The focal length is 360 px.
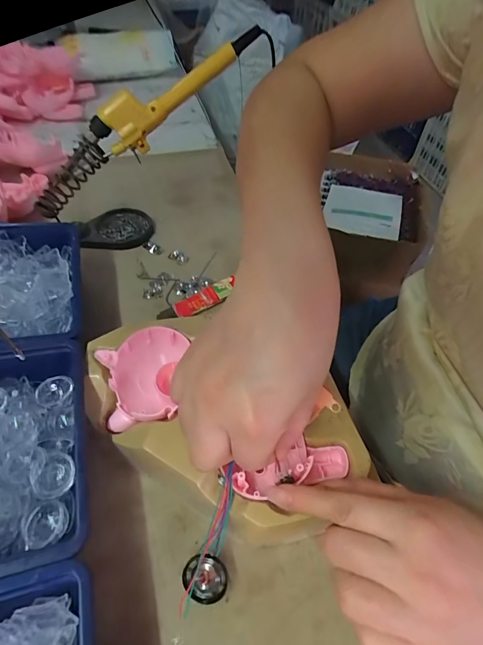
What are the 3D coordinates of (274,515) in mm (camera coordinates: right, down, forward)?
(19, 114, 215)

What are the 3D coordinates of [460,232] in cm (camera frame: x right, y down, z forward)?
(14.2, -5.8, 23.5)

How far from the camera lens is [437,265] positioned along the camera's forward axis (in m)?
0.264

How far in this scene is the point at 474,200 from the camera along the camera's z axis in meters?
0.226

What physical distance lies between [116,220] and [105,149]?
92 millimetres

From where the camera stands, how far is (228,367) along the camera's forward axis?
180 millimetres

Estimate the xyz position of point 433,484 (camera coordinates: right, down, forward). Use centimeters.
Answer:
(15.6, 13.2, 29.5)

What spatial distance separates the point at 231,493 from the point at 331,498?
60 mm

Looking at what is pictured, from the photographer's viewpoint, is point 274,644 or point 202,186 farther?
point 202,186

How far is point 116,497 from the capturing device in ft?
0.843

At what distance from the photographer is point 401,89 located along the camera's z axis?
0.257 m

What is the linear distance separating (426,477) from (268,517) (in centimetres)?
16.0

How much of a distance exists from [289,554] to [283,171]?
10.18 inches

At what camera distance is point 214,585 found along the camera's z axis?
0.225 metres

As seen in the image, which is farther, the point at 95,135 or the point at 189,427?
the point at 95,135

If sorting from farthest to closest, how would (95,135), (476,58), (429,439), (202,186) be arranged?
(202,186) > (95,135) > (429,439) > (476,58)

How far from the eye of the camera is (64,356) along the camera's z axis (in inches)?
10.61

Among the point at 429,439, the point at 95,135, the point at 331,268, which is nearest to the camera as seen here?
the point at 331,268

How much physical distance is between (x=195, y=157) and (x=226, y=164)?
51 mm

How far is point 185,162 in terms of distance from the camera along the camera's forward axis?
520 millimetres

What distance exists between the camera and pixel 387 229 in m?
0.819

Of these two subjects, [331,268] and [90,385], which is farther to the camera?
[90,385]

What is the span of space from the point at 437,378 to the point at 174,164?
424 millimetres
